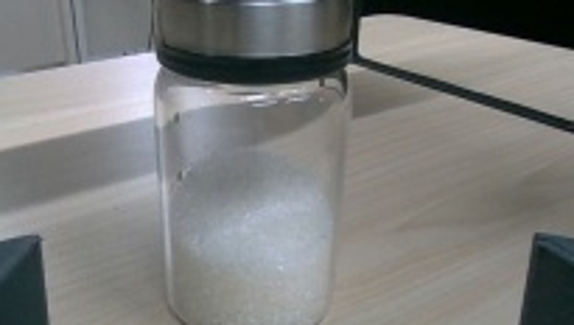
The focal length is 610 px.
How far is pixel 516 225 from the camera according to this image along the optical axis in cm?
32.3

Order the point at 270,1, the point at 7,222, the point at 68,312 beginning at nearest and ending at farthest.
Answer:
1. the point at 270,1
2. the point at 68,312
3. the point at 7,222

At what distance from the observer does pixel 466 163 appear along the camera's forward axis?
0.40 m

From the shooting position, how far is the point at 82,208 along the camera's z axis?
320 millimetres

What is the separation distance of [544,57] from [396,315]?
0.52m

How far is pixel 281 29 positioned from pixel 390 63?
0.47 meters

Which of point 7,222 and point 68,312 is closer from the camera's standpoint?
point 68,312

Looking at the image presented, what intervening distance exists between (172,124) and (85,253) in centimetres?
11.8

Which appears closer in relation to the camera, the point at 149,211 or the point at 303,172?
the point at 303,172

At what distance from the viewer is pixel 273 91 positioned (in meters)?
0.18

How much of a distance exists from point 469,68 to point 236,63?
1.606ft

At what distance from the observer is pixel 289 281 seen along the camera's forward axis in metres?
0.21

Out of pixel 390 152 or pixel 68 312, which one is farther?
pixel 390 152

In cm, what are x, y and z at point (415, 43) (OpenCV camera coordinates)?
(14.6, -13.5, 73.2)

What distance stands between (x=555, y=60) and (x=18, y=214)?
0.57 metres

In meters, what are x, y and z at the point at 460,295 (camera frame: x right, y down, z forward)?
(0.073, 0.057, 0.261)

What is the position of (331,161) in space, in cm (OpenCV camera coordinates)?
(1.4, 0.0, 20.6)

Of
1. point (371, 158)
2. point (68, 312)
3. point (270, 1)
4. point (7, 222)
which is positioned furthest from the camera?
point (371, 158)

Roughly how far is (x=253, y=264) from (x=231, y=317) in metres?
0.03

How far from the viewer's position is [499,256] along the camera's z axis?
0.965 ft

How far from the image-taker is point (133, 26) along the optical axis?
134.9cm

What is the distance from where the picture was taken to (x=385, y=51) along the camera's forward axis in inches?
27.06

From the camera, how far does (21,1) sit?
46.97 inches
